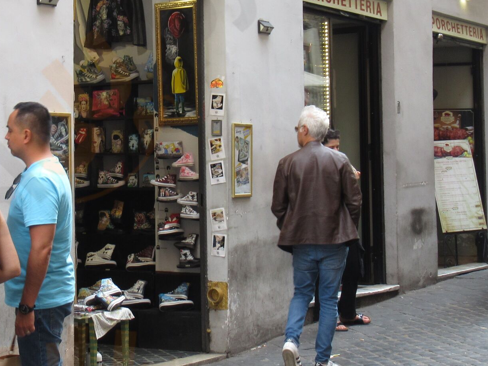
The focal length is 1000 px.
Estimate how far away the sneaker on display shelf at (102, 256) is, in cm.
893.8
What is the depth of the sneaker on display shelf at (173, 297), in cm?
842.2
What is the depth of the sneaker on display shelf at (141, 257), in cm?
886.7
